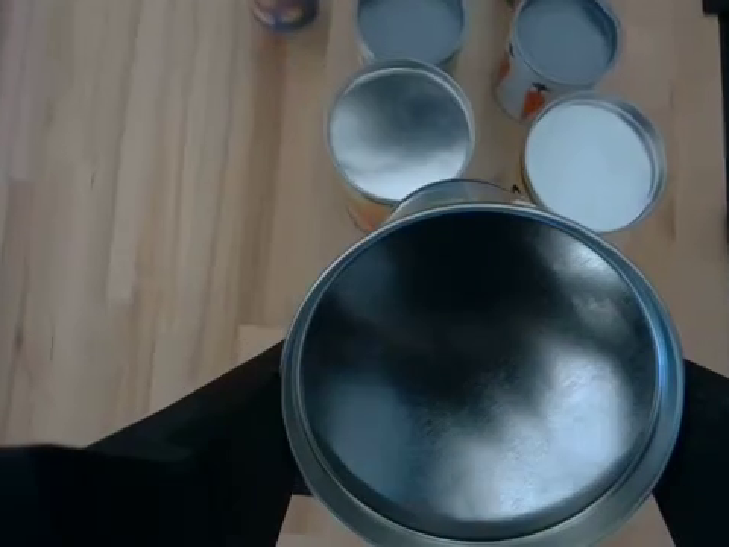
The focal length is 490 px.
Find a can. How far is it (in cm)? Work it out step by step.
Pixel: (480, 373)
Opposite edges: (281, 363), (682, 363)
Size in pixels = 682 - 281 = 401 px
Physical size ≈ 6.7 cm
Distance from the camera = focal length · physical size / size in pixels = 490 · 6.7 / 401 = 8.2 cm
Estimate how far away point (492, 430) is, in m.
0.087
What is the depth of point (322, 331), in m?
0.085
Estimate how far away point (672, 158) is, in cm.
50.0
